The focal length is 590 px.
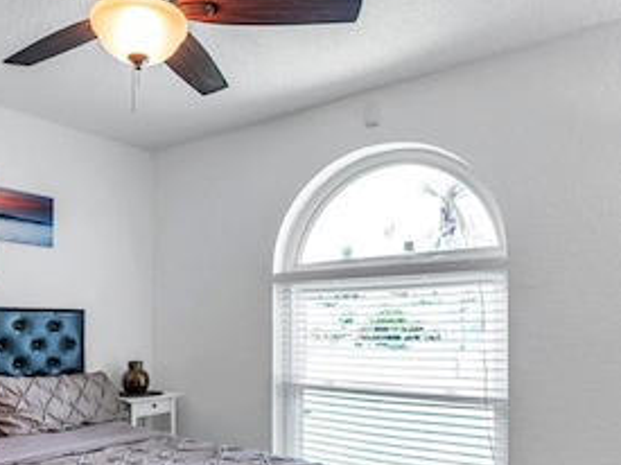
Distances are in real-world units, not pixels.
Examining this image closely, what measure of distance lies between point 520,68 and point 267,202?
1447 mm

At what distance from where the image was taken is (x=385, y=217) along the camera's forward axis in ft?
11.0

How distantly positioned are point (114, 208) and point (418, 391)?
2.26 m

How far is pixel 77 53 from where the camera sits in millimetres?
2668

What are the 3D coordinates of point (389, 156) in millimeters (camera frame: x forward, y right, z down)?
(3356, 392, -378)

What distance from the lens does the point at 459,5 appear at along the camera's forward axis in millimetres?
2530

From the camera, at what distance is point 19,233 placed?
3236mm

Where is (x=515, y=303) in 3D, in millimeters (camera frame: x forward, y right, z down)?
(2804, 897, 342)

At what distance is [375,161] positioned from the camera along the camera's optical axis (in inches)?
134

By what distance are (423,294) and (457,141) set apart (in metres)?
0.76

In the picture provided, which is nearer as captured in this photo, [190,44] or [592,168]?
[190,44]

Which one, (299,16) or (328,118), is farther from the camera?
(328,118)

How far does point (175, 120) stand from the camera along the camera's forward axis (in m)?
3.57

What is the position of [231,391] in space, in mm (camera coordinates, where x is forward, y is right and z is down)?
(3540, -502, 999)

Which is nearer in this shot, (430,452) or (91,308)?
(430,452)

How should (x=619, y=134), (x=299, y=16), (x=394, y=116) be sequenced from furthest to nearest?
(x=394, y=116) > (x=619, y=134) > (x=299, y=16)

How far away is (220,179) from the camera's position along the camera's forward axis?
3.80 m

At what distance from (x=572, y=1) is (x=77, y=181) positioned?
8.91 ft

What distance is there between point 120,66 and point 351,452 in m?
2.34

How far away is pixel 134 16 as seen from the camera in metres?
1.63

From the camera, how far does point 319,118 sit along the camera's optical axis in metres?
3.46

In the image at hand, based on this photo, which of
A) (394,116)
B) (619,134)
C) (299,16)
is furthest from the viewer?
(394,116)

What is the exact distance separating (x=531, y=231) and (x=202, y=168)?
80.7 inches
